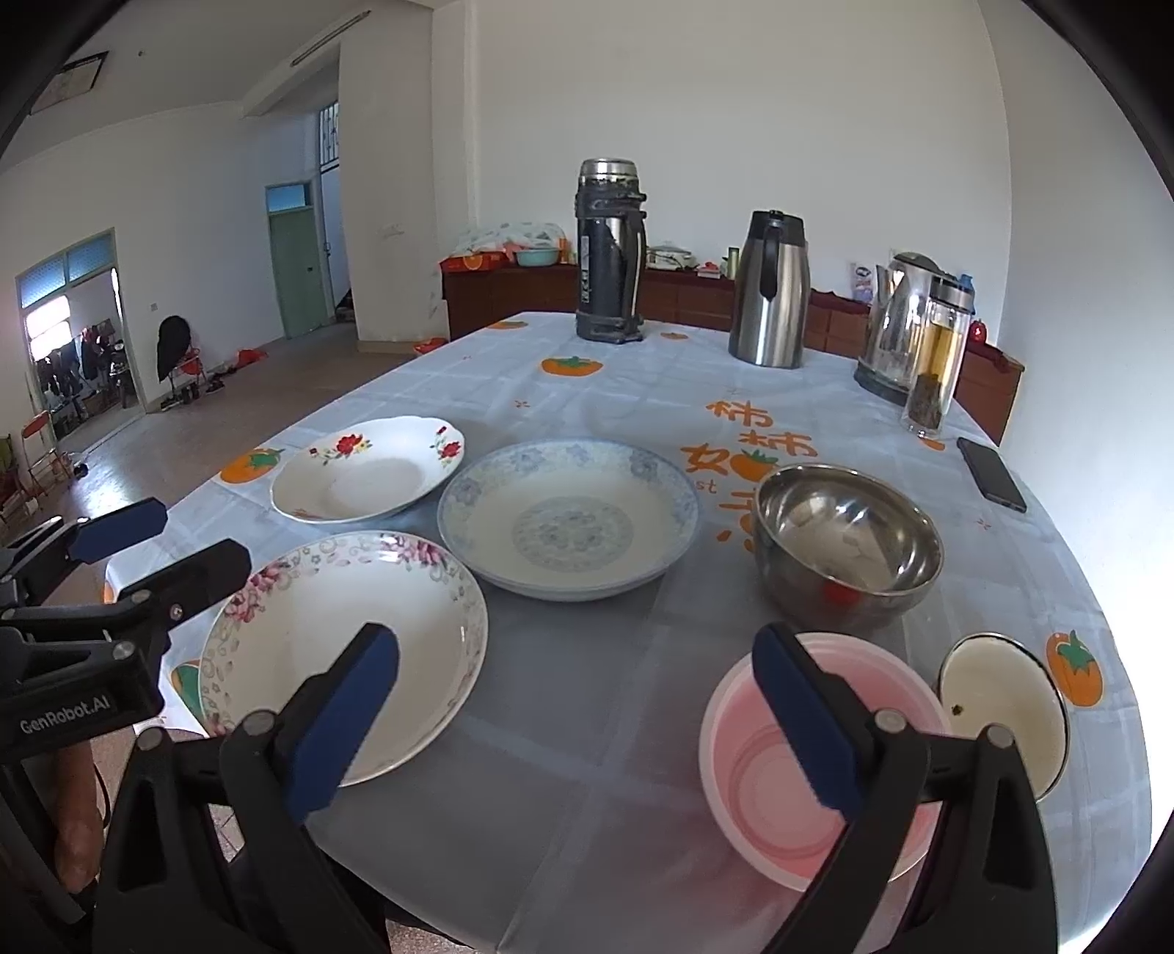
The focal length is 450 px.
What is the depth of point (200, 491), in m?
0.380
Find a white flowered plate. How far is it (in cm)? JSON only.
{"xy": [373, 468], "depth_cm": 39.4}
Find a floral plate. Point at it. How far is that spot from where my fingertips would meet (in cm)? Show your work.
Where the fingertips would meet: pixel (578, 626), depth ≈ 12.9 cm
Floral plate: pixel (564, 521), depth ≈ 32.3 cm
Forward = object depth - fingertip depth = 32.3 - 12.9 = 19.4 cm
Right of the fingertips ≈ -0.8 cm
Down from the fingertips ≈ -2.3 cm
Straight-line distance = √(forward² + right² + down²) = √(19.4² + (-0.8)² + (-2.3)²) = 19.6 cm
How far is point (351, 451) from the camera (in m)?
0.402
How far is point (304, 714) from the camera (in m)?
0.066
